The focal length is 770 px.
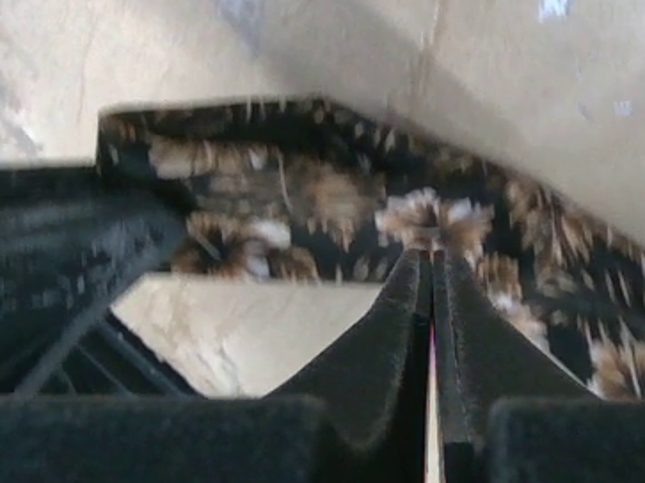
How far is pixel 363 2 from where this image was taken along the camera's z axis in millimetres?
160

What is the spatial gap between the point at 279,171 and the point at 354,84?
0.037 metres

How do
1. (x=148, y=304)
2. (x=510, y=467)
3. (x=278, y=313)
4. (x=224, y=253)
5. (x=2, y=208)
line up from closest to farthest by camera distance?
(x=510, y=467) < (x=2, y=208) < (x=224, y=253) < (x=278, y=313) < (x=148, y=304)

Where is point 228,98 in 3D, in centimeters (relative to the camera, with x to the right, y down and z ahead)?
(-2.4, -3.8, 21.0)

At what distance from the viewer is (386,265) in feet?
0.537

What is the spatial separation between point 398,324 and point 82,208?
0.067 meters

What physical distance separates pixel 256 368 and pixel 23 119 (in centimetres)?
12.7

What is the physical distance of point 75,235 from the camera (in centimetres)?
14.0

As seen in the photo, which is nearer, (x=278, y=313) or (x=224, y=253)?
(x=224, y=253)

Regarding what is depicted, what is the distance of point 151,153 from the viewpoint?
14.5 cm

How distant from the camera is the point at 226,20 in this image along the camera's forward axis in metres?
0.194

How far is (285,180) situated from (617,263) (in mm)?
66

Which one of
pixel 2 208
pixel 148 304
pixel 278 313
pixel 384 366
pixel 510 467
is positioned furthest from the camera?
pixel 148 304

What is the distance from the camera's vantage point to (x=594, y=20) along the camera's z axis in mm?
126

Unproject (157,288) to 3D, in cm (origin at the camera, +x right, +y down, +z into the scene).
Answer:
(-6.0, 1.7, 30.1)

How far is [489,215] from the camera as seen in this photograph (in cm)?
15.1

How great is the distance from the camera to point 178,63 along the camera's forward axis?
216 mm

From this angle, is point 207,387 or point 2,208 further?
point 207,387

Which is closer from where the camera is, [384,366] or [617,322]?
[384,366]

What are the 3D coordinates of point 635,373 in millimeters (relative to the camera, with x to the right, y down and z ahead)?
(59, 25, 140)

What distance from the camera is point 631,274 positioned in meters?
0.141

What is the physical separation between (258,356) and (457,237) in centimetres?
13.7

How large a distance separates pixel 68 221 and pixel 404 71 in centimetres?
7.2
